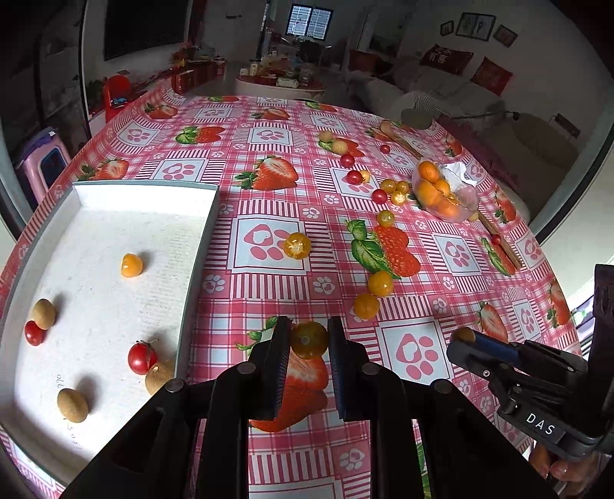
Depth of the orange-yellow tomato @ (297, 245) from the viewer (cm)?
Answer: approx. 20.8 cm
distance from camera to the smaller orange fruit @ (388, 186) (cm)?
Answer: approx. 31.6 cm
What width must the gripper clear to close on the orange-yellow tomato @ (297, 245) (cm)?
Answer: approx. 2.4 cm
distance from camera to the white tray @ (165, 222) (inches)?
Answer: approx. 8.2 in
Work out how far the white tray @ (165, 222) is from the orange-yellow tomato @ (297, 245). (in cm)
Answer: approx. 14.0 cm
